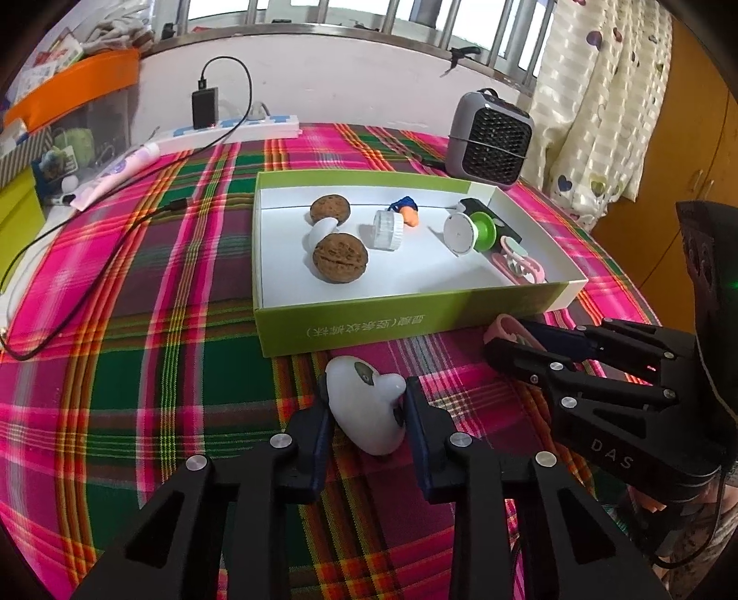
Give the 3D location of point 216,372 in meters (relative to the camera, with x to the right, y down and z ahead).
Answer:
(-0.075, 0.029, 0.123)

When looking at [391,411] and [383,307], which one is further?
[383,307]

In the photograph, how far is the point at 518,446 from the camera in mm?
122

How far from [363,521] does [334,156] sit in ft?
1.19

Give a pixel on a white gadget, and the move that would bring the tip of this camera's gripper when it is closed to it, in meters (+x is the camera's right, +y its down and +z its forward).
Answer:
(365,411), offset (-0.001, -0.001, -0.037)

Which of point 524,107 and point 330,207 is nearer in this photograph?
point 330,207

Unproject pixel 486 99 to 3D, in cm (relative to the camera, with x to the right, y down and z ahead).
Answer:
(14.3, -25.9, 25.1)

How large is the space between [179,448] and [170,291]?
0.10 metres

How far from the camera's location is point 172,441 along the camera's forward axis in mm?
96

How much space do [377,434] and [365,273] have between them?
11.3 centimetres

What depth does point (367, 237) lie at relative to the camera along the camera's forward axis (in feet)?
0.68

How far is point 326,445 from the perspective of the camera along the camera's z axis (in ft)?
0.27

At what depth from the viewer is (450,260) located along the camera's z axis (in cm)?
21.0

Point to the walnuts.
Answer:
[340, 256]

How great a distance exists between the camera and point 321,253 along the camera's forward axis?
0.512ft

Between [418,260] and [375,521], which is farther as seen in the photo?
[418,260]

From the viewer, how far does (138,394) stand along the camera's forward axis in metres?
0.10

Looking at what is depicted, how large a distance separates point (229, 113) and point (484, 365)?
60.4cm

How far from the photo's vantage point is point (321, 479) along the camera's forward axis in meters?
0.07

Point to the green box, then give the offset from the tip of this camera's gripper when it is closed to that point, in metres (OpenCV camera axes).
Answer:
[415, 319], offset (0.024, -0.032, 0.010)
